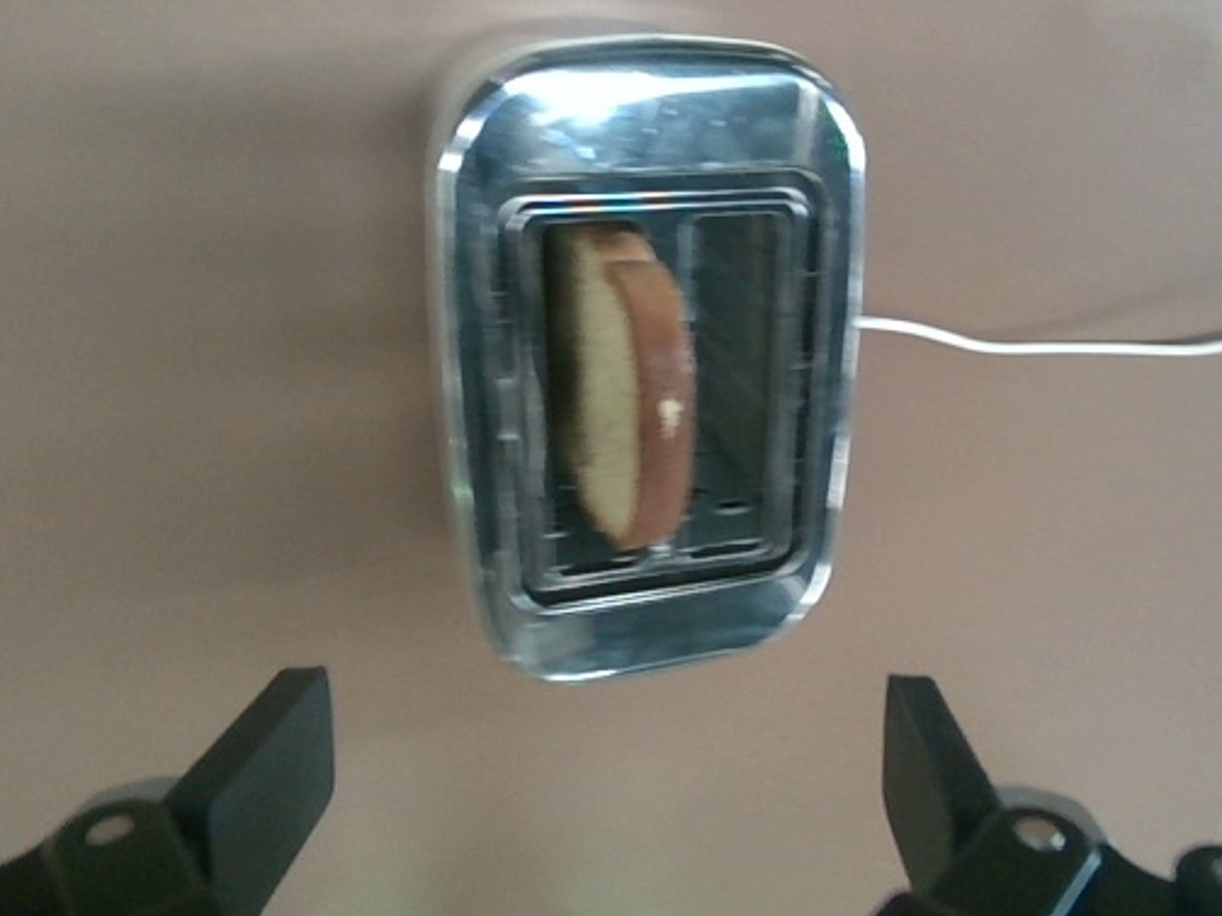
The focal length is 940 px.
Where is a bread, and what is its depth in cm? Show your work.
Position in the image: (623, 387)
Endpoints: (617, 221), (636, 551)
Size in the image = √((636 - 617)² + (551 - 221)²) = 331 px
Real size ≈ 11.3 cm
Distance from the camera = focal length · real size / size in the image = 940 · 11.3 / 331 = 32.1 cm
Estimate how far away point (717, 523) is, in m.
0.400
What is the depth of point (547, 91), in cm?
30.2
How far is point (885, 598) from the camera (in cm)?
64.8
